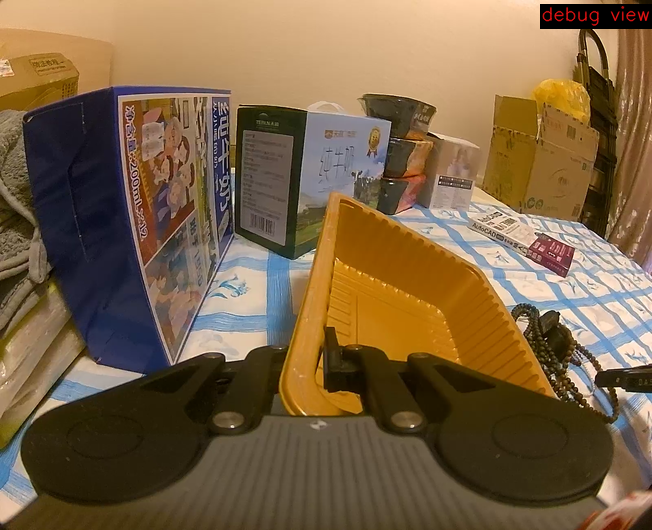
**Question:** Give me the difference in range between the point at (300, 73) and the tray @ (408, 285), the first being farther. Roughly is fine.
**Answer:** Approx. 28 inches.

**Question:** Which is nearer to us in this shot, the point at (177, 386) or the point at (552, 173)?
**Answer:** The point at (177, 386).

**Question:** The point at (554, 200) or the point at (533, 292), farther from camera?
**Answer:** The point at (554, 200).

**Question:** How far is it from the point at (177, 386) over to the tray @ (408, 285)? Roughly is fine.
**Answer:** Approx. 12 inches.

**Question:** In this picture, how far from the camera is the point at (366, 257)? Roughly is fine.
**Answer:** Approx. 13 inches.

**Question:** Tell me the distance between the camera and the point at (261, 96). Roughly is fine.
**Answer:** Approx. 43 inches.

